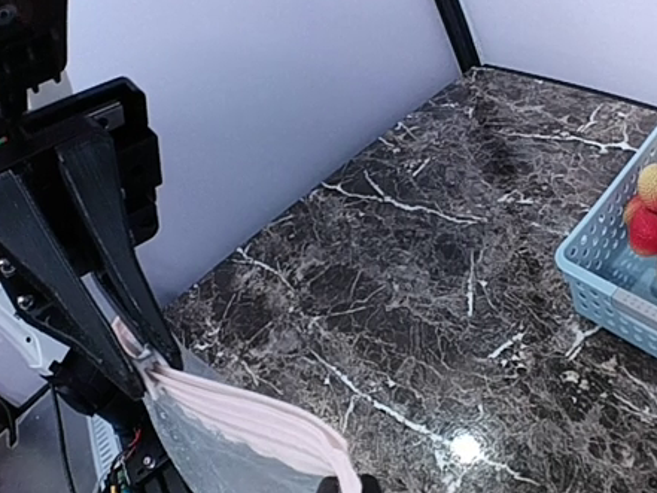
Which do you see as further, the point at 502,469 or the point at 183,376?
the point at 502,469

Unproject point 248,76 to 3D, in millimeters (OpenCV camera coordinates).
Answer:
(-117, -243, 701)

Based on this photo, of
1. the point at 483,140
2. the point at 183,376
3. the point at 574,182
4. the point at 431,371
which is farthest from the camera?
the point at 483,140

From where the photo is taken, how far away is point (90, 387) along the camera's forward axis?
0.492 metres

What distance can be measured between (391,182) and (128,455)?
492 millimetres

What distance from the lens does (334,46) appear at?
749 mm

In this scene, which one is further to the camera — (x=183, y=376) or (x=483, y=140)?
(x=483, y=140)

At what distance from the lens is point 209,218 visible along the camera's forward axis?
75.3 centimetres

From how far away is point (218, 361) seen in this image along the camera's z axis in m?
0.602

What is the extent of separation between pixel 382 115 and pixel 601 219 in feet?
1.642

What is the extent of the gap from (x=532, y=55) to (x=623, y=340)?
20.71 inches

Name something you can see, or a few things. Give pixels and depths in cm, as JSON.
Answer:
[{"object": "zipper", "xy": [258, 423], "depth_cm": 11.5}]

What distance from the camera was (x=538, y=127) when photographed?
64.0 cm

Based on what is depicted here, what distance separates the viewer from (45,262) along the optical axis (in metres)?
0.133

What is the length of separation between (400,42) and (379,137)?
0.173 meters

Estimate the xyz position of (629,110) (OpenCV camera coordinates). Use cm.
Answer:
(39.7, -17.9, 57.8)

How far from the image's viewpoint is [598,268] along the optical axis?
0.428 meters

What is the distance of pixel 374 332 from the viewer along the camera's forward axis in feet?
1.728
